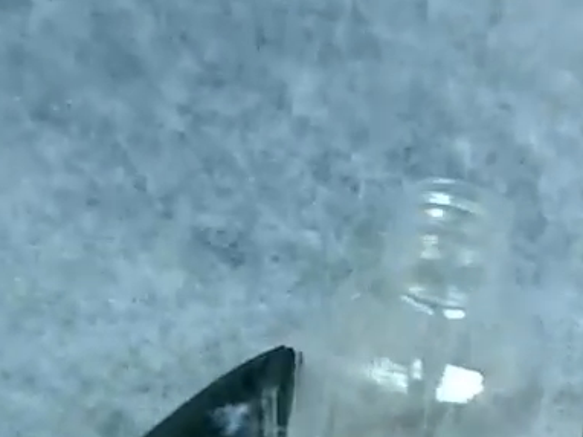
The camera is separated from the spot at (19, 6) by 12.2 centimeters.
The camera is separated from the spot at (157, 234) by 13.6 centimeters.
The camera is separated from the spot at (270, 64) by 11.9 centimeters.
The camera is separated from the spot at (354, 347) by 13.2 centimeters.
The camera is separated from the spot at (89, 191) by 13.4 centimeters.
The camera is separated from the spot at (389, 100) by 11.8 centimeters.
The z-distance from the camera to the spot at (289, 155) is 12.5 centimeters.
